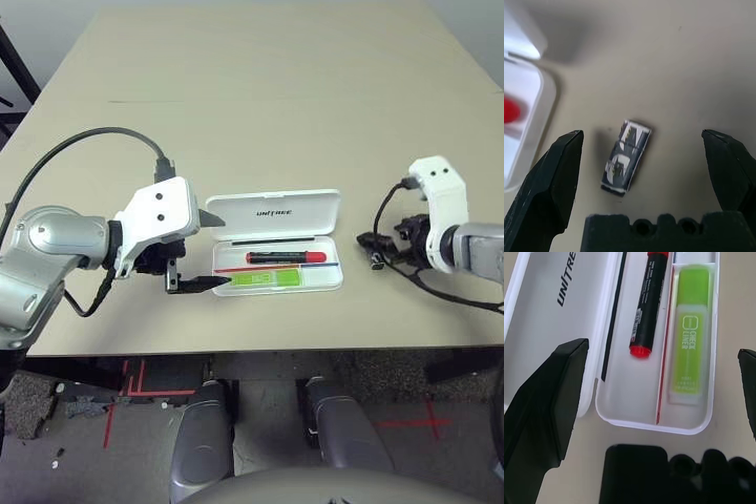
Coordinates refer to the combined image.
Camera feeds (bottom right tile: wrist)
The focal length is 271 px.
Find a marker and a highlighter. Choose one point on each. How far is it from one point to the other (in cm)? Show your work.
Marker: pixel (648, 291), depth: about 22.6 cm
Highlighter: pixel (690, 336), depth: about 20.9 cm
Difference across the image: about 4.9 cm
Depth difference = 22.6 - 20.9 = 1.7 cm
Total distance = sqrt(difference across the image^2 + depth difference^2) = sqrt(4.9^2 + 1.7^2) = 5.2 cm
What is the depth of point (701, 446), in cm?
19.1
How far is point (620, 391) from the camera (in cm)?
21.3
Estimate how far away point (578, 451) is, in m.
0.206
